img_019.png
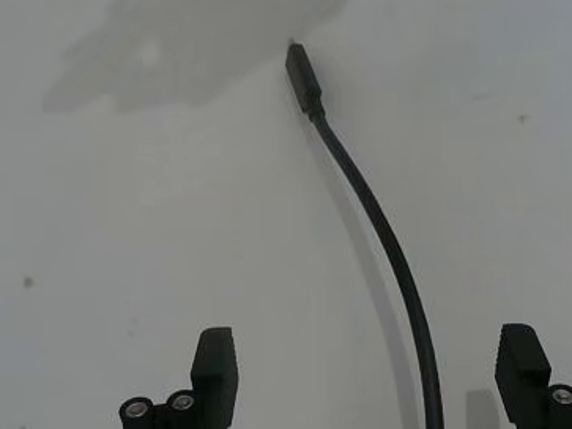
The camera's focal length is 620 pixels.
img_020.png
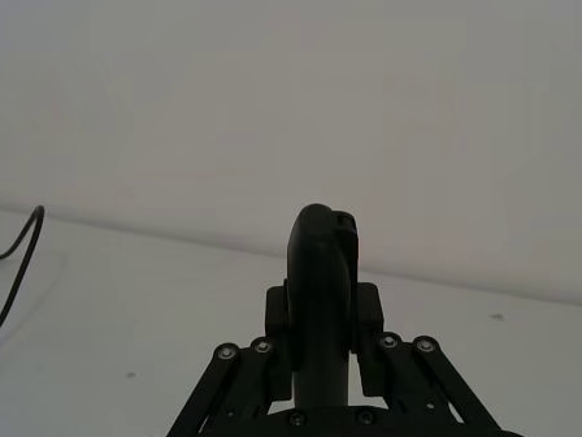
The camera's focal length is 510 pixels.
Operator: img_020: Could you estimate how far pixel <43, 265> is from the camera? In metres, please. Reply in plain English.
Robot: The camera is separated from pixel <43, 265> by 0.458 meters.
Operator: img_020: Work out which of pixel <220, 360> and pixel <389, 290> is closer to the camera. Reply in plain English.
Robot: Of the two, pixel <220, 360> and pixel <389, 290>, the one nearest the camera is pixel <220, 360>.
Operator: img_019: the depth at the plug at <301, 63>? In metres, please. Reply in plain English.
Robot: The plug at <301, 63> is at a depth of 0.259 meters.
